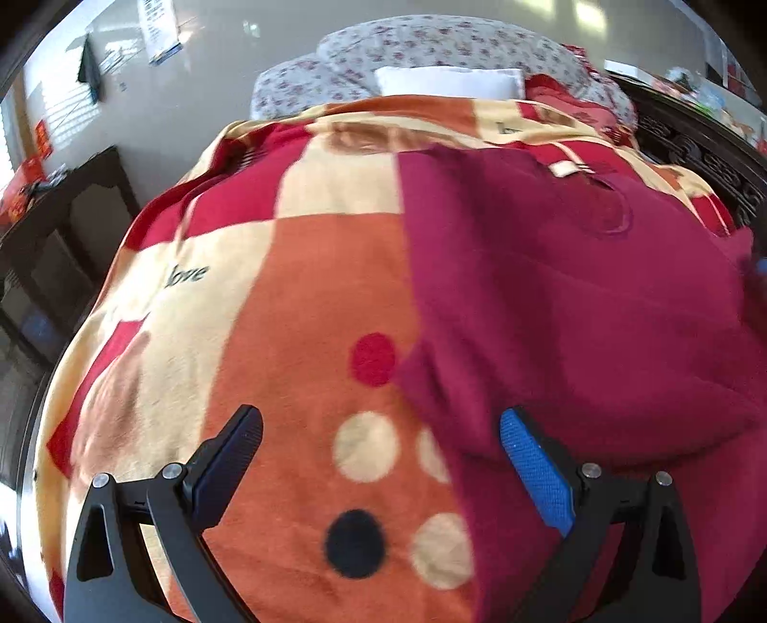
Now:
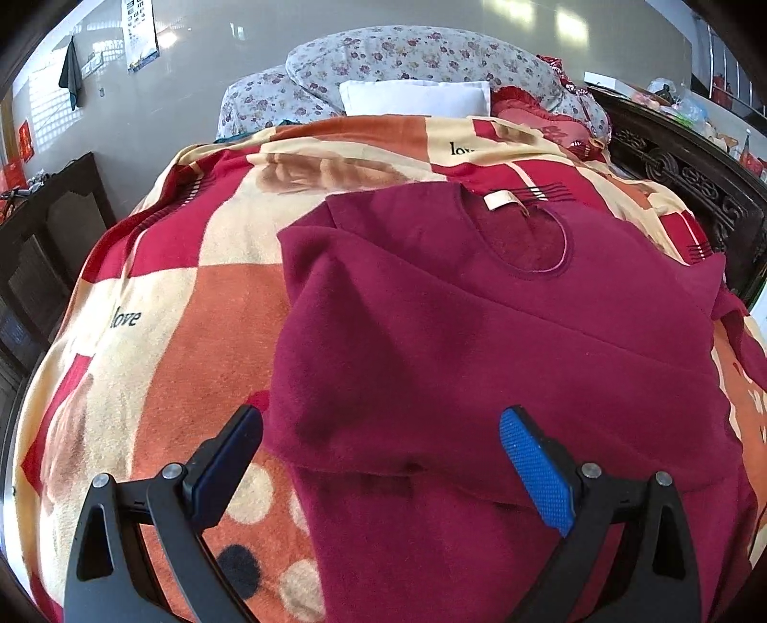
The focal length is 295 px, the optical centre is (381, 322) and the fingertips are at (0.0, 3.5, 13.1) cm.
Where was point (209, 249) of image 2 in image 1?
[286, 203]
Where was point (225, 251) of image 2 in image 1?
[306, 203]
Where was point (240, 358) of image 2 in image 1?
[341, 303]
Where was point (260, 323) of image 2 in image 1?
[358, 269]
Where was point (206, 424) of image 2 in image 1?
[304, 374]
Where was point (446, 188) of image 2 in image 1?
[519, 154]
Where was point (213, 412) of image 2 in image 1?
[313, 360]
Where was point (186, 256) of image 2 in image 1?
[258, 210]
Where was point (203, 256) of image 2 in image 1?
[280, 209]
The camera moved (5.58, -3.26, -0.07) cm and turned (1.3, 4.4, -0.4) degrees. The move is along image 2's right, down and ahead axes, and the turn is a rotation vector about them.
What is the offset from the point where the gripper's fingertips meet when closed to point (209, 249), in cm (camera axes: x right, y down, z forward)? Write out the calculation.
Same point in image 1: (286, 203)
Lens distortion: too large to triangulate
Depth by eye ~ 22.2 cm
Right of the camera ~ -15.2 cm
Down from the camera ~ -6.4 cm
From the fingertips = (right, down, depth) - fingertips = (-15.2, -6.4, 22.2) - (0.0, 3.5, 13.1) = (-15.2, -9.9, 9.1) cm
Between the fingers? no
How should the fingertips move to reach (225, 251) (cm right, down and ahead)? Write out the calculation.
Same point in image 1: (306, 203)
Lens distortion: too large to triangulate
Depth by eye ~ 22.1 cm
Right of the camera ~ -13.4 cm
Down from the camera ~ -6.0 cm
From the fingertips = (right, down, depth) - fingertips = (-13.4, -6.0, 22.1) - (0.0, 3.5, 13.1) = (-13.4, -9.5, 9.0) cm
Between the fingers? no
